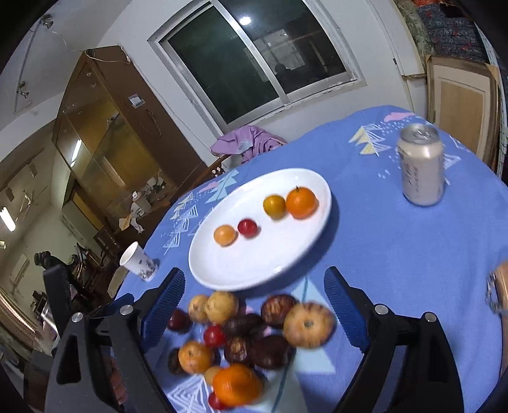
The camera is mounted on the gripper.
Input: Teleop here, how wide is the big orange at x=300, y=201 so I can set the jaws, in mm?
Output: Approximately 45 mm.
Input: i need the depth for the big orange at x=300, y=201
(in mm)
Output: Approximately 272 mm.
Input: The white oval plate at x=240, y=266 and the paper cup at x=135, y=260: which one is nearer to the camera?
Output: The white oval plate.
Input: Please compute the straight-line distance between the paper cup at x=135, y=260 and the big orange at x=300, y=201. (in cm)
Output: Approximately 38.3 cm.
